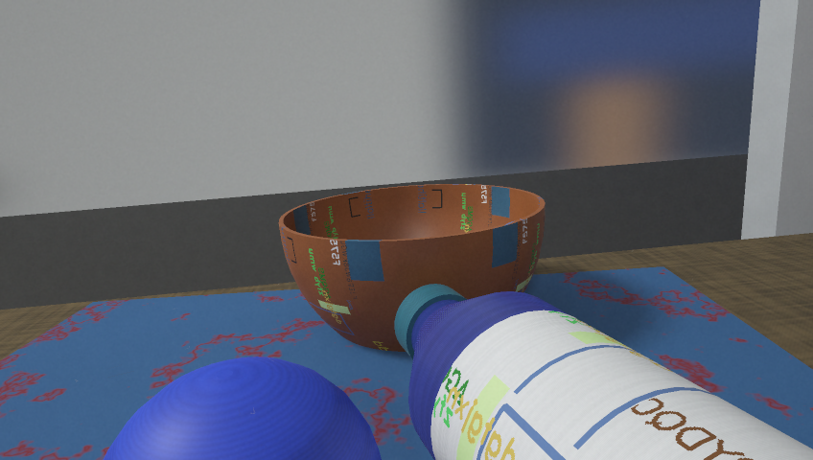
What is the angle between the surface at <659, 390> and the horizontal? 5 degrees
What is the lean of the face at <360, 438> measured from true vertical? 26 degrees
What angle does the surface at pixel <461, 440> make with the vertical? 17 degrees
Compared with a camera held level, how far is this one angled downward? 14 degrees
